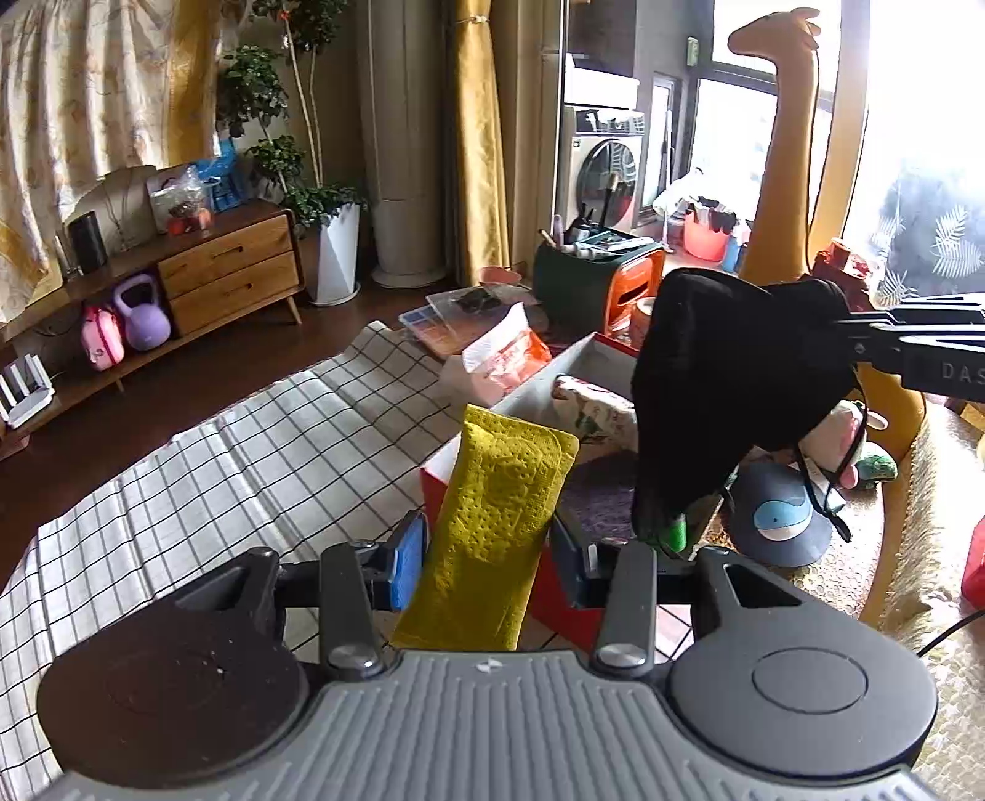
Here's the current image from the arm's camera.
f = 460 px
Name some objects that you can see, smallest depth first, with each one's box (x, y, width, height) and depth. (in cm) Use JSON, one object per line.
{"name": "orange and white package", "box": [440, 303, 111, 104], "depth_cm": 50.7}
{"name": "red and white box", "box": [420, 333, 218, 317], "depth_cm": 51.2}
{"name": "clear plastic container", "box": [427, 283, 109, 66], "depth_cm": 63.6}
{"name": "potted plant", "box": [217, 0, 145, 306], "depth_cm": 105.8}
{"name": "pink bag", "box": [81, 306, 43, 65], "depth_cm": 108.4}
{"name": "purple kettlebell", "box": [113, 274, 58, 77], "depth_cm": 118.6}

